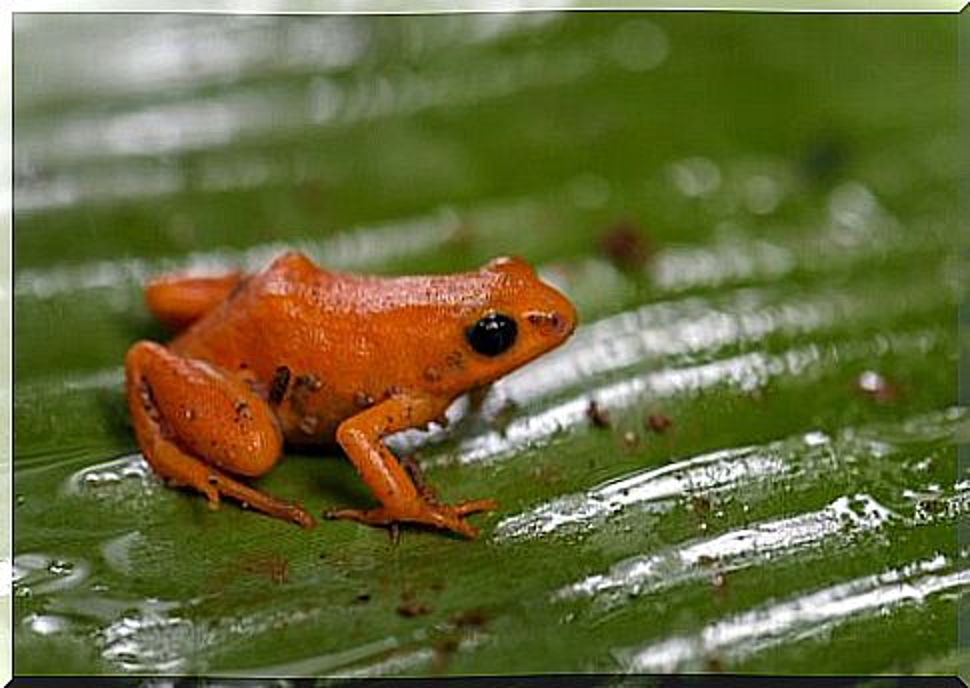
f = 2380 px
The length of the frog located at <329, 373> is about 2.4 cm.
